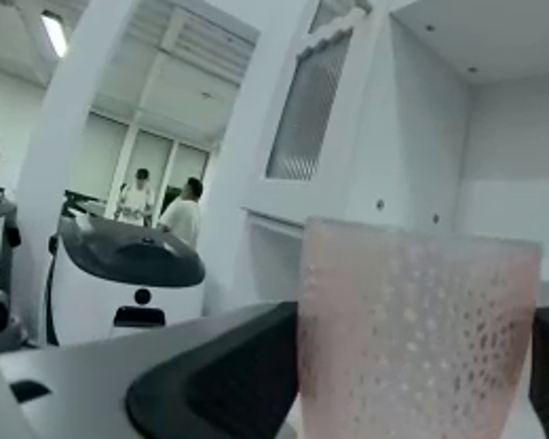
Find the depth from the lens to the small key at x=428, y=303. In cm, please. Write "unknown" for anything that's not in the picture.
unknown
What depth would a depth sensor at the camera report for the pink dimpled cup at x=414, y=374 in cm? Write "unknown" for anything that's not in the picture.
Around 6.8 cm.
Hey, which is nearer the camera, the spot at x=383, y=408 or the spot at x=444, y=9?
The spot at x=383, y=408.
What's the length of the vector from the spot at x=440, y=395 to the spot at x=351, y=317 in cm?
Around 2.9 cm.
